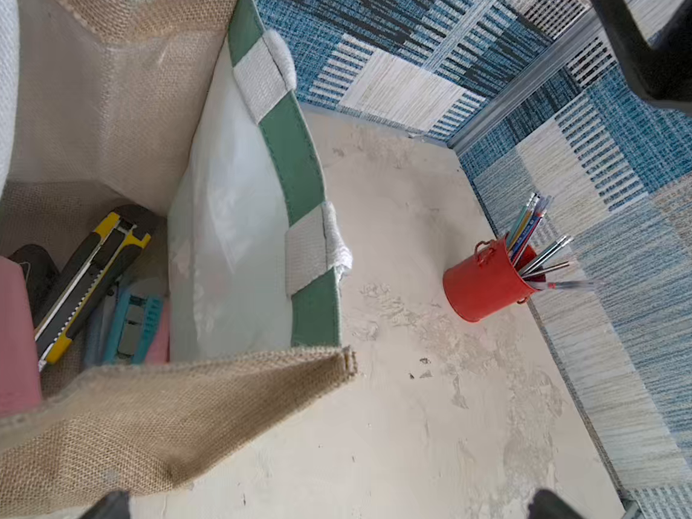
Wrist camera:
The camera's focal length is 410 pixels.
Please tell me the depth of the red pen cup at (488, 286) as seen from the camera. Report lengths in centimetres.
about 60.2 cm
Determine the length of the yellow-and-black art knife at (92, 277). Report lengths in centimetres.
about 13.5 cm
From where this photo was taken, how far away is the yellow-and-black art knife at (92, 277)? Report lengths in centimetres.
about 32.3 cm
